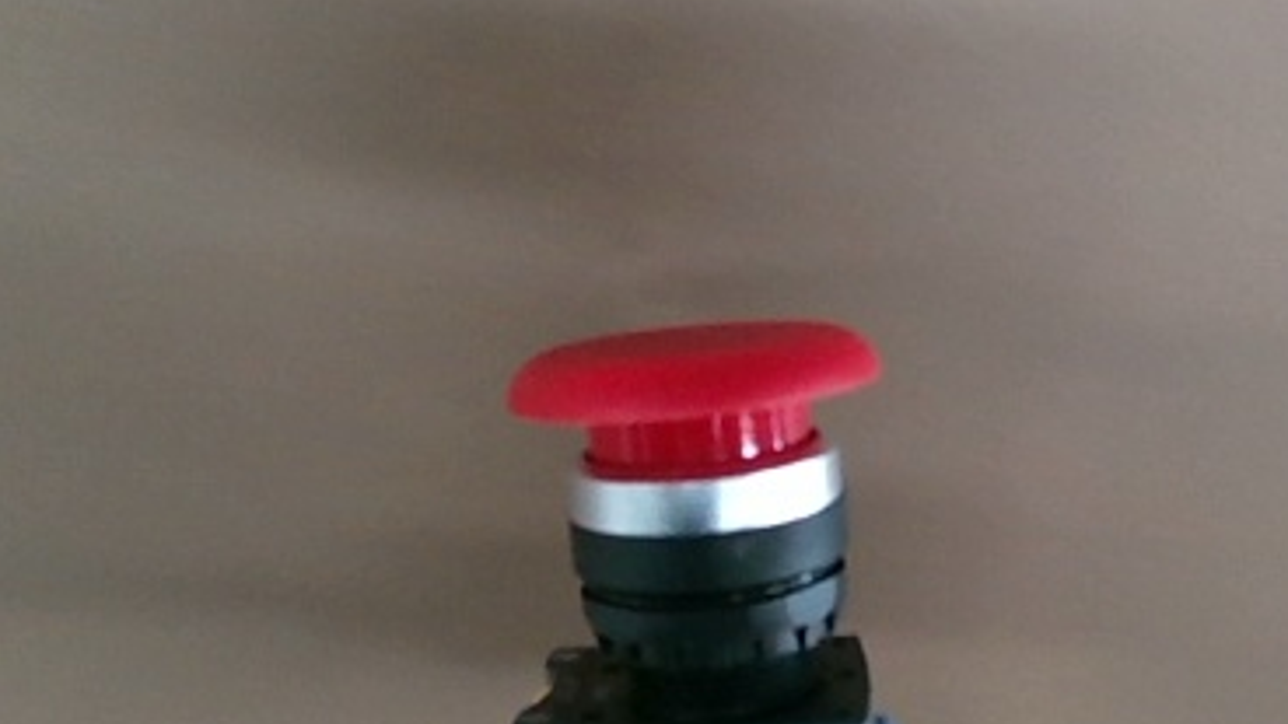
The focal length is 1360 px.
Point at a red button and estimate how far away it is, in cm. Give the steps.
Pixel: (705, 400)
Edge pixels: (520, 416), (859, 387)
Span in the image = sqrt((859 - 520)^2 + (416 - 387)^2) = 340 px
Real span ≈ 3.5 cm
Distance = focal length * real span / span in the image = 1360 * 3.5 / 340 = 14.0 cm
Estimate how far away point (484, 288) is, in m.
0.231
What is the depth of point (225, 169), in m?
0.219
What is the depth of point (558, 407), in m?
0.138
